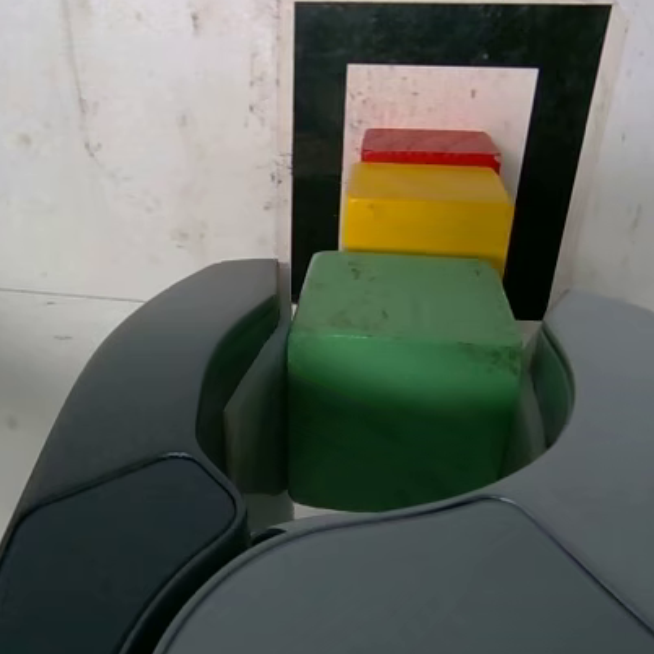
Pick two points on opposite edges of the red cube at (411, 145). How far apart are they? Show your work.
True span ≈ 4.0 cm
Opposite edges: (363, 142), (498, 152)
Apparent span = √((498 - 363)² + (152 - 142)²) = 135 px
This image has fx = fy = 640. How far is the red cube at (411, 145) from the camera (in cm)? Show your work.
Distance from the camera = focal length · true span / apparent span = 640 · 4.0 / 135 = 19.0 cm
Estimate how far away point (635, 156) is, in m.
0.21
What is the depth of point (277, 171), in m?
0.23
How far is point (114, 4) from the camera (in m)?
0.21
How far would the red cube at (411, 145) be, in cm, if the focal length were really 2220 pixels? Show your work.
Distance from the camera = focal length · true span / apparent span = 2220 · 4.0 / 135 = 65.8 cm
